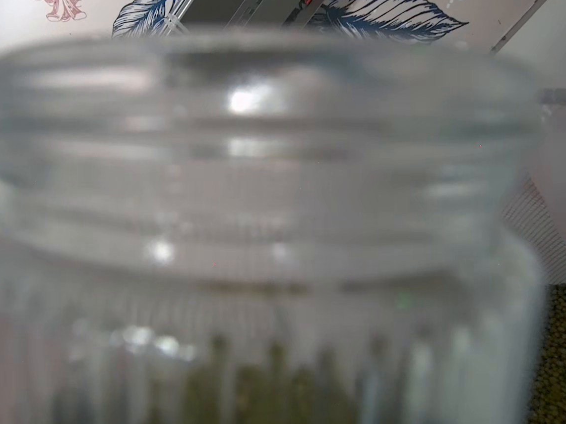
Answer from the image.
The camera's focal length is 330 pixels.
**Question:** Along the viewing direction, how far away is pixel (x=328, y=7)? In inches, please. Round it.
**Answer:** 20

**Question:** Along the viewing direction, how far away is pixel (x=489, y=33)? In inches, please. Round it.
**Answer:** 25

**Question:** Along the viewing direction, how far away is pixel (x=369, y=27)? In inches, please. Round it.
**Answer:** 22

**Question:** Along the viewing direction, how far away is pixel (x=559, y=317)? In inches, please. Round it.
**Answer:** 15

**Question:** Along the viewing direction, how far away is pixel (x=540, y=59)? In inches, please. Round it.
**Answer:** 21

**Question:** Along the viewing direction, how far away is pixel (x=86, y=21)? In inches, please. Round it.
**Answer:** 15

